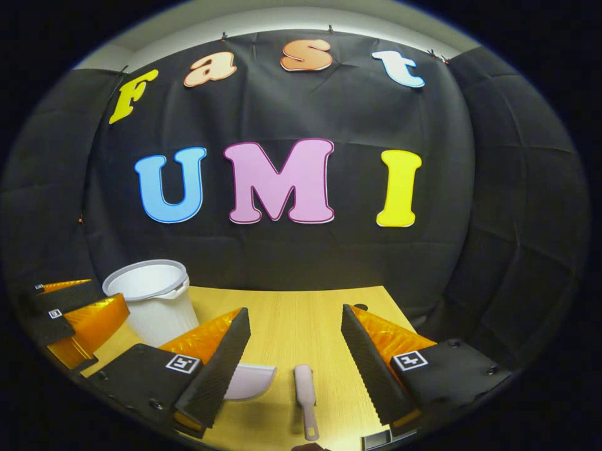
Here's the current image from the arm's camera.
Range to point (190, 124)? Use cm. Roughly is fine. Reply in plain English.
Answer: Point (190, 124) has a depth from the camera of 42 centimetres.
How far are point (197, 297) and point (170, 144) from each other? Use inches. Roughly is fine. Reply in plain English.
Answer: The estimated distance from point (170, 144) to point (197, 297) is 20 inches.
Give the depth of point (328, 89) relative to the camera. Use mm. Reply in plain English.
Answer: Seen from the camera, point (328, 89) lies at a depth of 403 millimetres.
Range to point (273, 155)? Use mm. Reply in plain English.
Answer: In camera coordinates, point (273, 155) has a depth of 455 millimetres.
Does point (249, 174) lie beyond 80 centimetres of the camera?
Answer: No.
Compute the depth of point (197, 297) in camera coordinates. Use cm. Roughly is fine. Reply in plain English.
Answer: From where the picture was taken, point (197, 297) is about 48 centimetres away.
